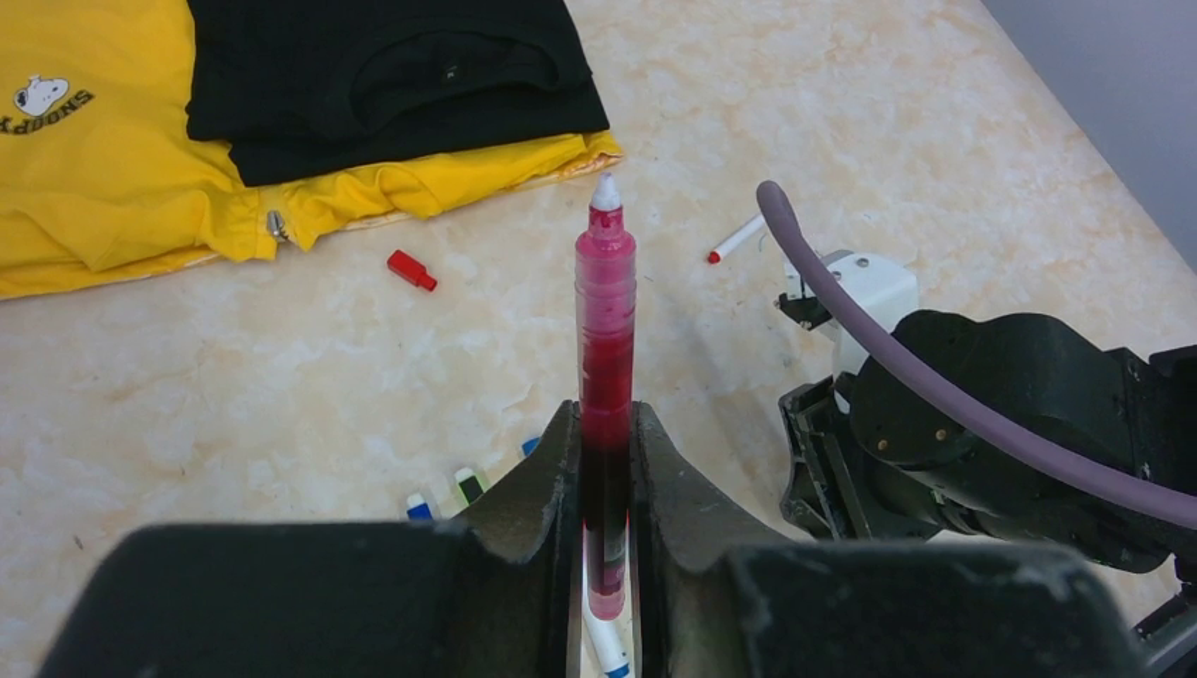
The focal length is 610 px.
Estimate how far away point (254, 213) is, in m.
0.385
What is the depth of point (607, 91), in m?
0.512
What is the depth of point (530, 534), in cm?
7.5
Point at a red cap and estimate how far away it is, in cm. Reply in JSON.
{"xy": [405, 267], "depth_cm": 40.2}
